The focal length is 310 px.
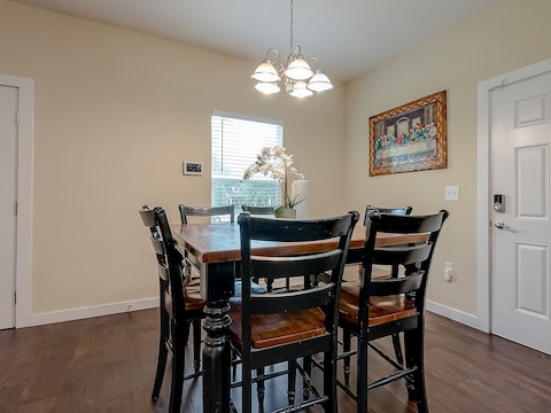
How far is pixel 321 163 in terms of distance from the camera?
4006 millimetres

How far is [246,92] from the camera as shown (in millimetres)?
3530

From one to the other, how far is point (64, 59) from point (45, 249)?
1.65 metres

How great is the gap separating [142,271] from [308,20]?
9.11 ft

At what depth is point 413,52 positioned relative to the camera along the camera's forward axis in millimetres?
3081

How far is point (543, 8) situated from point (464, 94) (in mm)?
741

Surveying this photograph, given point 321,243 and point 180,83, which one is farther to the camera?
point 180,83

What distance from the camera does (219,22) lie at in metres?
2.80

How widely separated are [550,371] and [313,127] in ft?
10.3

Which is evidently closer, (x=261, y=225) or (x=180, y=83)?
(x=261, y=225)

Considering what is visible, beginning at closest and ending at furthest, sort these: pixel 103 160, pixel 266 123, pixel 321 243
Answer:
pixel 321 243, pixel 103 160, pixel 266 123

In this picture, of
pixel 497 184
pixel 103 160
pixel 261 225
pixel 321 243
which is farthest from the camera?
pixel 103 160

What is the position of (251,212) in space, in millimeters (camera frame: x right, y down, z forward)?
(-180, 47, 2563)

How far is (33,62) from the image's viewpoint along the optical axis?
2.74 m

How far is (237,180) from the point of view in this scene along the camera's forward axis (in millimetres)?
3545

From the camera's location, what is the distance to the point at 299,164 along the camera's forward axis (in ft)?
12.7

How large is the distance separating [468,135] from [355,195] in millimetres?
1577

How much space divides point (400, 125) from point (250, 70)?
1778 millimetres

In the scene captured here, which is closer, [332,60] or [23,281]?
[23,281]

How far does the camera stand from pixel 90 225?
2.94m

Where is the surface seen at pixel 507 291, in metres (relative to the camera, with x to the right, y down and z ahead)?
(1.79, 0.66, 2.32)

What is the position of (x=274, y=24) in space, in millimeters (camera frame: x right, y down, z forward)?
(4, -1645, 2787)

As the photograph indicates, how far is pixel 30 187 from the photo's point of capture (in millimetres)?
2736
